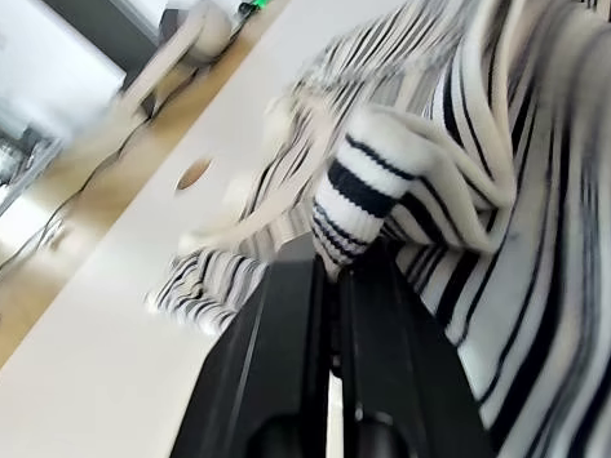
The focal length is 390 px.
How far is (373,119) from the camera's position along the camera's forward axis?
0.064 metres

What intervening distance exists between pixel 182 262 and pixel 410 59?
0.184m

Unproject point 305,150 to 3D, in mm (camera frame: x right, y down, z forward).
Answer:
(0, -49, 242)

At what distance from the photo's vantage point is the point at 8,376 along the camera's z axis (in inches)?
14.15

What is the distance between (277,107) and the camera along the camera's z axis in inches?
12.51

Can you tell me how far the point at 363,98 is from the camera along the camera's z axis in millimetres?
228

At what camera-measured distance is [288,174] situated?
0.787ft

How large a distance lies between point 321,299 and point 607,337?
6.6 cm

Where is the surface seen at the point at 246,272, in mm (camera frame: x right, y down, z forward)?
(-28, 21, 191)

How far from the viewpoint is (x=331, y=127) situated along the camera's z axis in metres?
0.232

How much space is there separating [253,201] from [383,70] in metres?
0.113

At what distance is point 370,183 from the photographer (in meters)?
0.064

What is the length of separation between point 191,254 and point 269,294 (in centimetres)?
19.1

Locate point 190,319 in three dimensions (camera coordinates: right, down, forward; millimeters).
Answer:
(-58, 46, 208)

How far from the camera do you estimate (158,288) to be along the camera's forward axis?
0.266m

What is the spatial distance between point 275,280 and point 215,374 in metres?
0.018

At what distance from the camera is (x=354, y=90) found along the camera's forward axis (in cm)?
24.1
